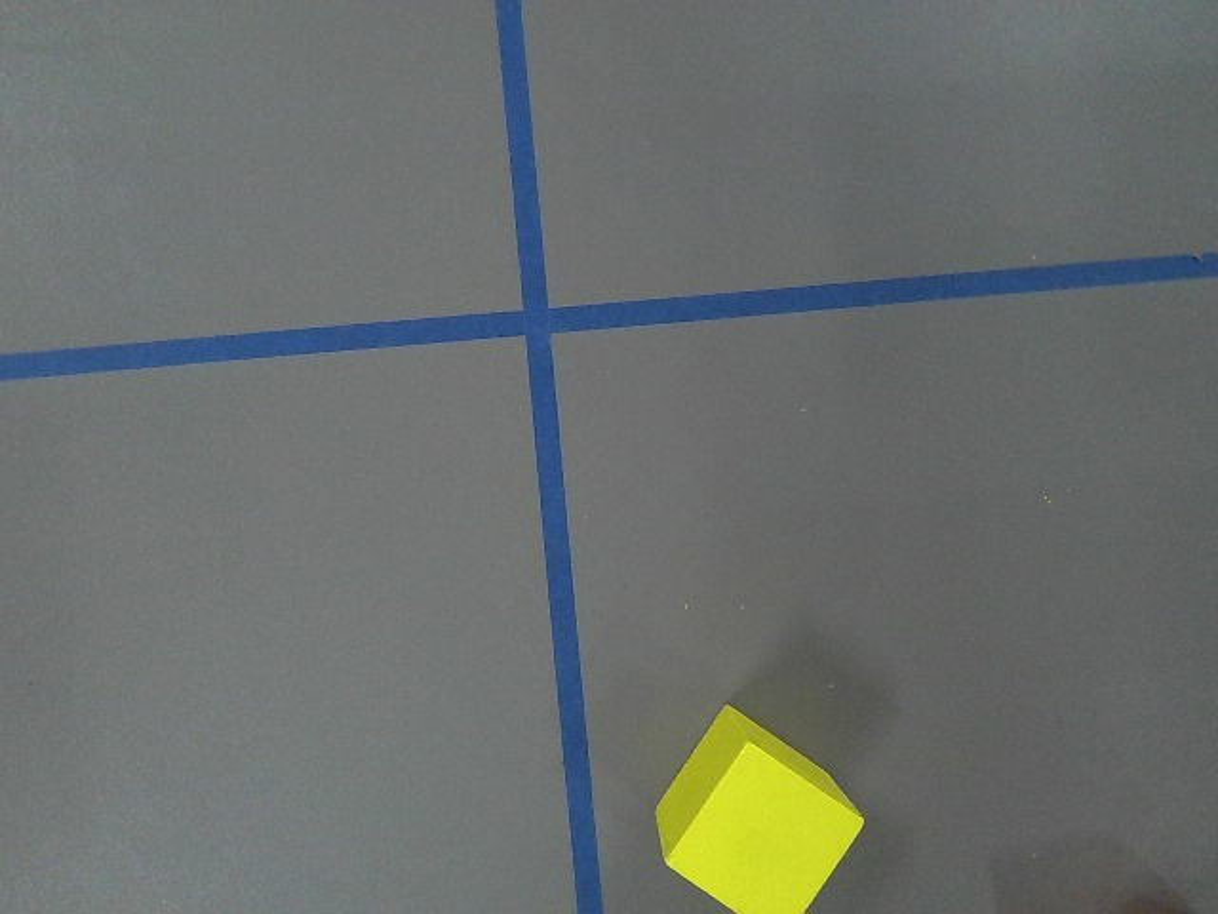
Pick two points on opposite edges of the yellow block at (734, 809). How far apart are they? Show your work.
True span: about 6.6 cm
Edge pixels: (678, 771), (830, 875)
Span in pixels = sqrt((830 - 678)^2 + (875 - 771)^2) = 184 px
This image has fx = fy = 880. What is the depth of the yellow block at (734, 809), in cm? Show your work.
Depth = focal length * true span / span in pixels = 880 * 6.6 / 184 = 31.6 cm
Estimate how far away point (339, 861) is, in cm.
34.3
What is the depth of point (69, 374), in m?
0.340
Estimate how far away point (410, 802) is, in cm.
34.4
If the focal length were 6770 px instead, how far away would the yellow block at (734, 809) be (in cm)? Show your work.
Depth = focal length * true span / span in pixels = 6770 * 6.6 / 184 = 242.8 cm
